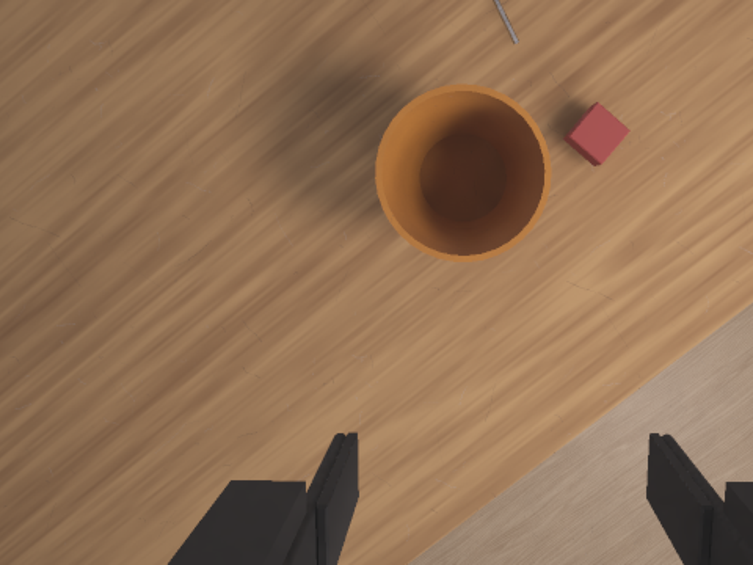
Prompt: Determine the displacement, expressed in the gripper frame, that brings the fingertips to the cube. Use cm.
Response: Right by 6.4 cm / up by 8.9 cm / forward by 23.4 cm

Prompt: How far forward must the end effector still travel before its fingertips come level with the cup in cm?
Response: Approx. 25.3 cm

Prompt: Before approaching the cup, how far must I move horizontally and vertically to be lined up in cm?
Response: Left by 0.9 cm / up by 6.8 cm

Prompt: How much further along its pointing direction must the tool tip go to reach the level of pixel (694, 123) in cm?
Response: Approx. 25.8 cm

Prompt: in my own camera frame should I move up or down so I'm pointing straight at pixel (295, 476)
Response: Down

